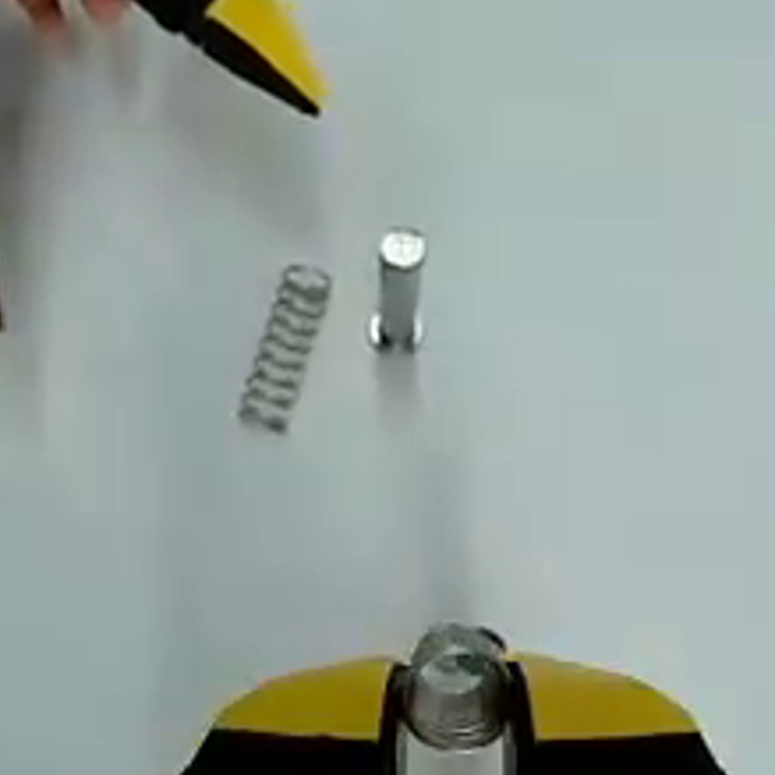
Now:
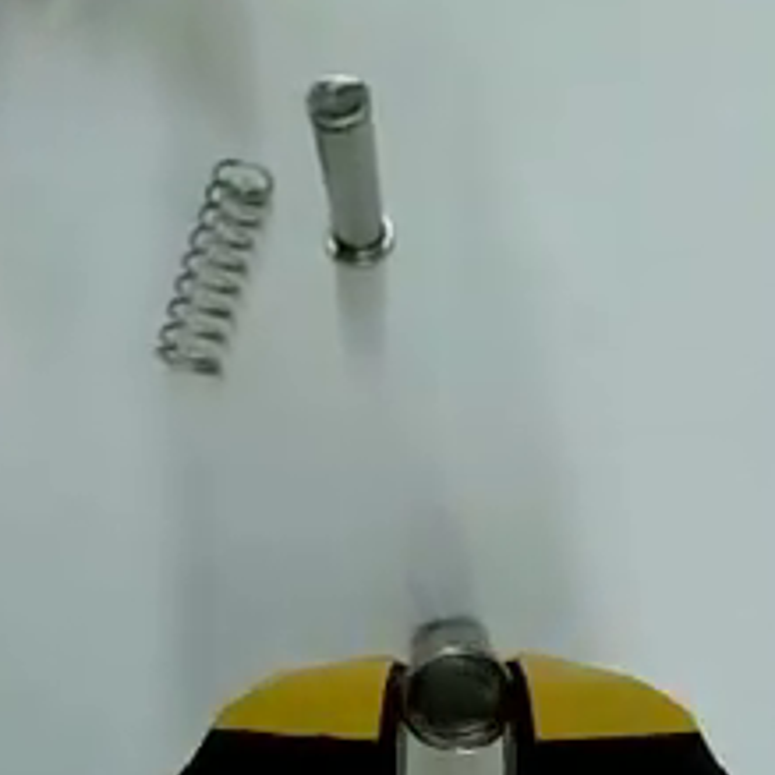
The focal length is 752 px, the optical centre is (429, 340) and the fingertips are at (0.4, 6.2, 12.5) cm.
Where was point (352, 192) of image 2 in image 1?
[398, 300]
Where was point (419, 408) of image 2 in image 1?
[440, 468]
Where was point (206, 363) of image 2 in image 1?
[276, 424]
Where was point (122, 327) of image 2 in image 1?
[206, 391]
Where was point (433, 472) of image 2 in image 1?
[457, 516]
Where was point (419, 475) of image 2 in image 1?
[444, 519]
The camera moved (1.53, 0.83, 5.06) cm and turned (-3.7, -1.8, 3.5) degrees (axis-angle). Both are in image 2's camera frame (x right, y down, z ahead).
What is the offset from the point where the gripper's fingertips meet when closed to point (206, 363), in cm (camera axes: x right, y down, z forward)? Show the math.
In image 1: (276, 424)
Lens distortion: small
Without the rotation = (276, 424) rotated by (3.7, 1.8, -3.5) degrees = (305, 383)
Shift in x = 305 − 206 = 99 px
Pixels from centre = 305 − 429 = -124 px
Depth = (focal length × move right − pixels from centre × move ahead) ÷ shift = (752 × 1.53 − (-124) × 5.06) ÷ 99 = (1150.56 − (-627.44)) ÷ 99 = 1778 ÷ 99 = 18.0 cm
Right of the camera ≈ -5.5 cm
Down from the camera ≈ 0.6 cm
From the fingertips = (right, down, depth) − fingertips = (-5.5, 0.6, 18.0) − (0.4, 6.2, 12.5) = (-5.9, -5.6, 5.5) cm
If I closed now, would that point be between the fingertips? no
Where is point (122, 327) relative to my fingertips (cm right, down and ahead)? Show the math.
In image 1: (206, 391)
Lens distortion: too large to triangulate
Depth ≈ 17.5 cm
Right of the camera ≈ -7.6 cm
Down from the camera ≈ -0.3 cm
From the fingertips = (right, down, depth) − fingertips = (-7.6, -0.3, 17.5) − (0.4, 6.2, 12.5) = (-8.0, -6.5, 5.0) cm
If I closed now, would that point be between the fingertips? no
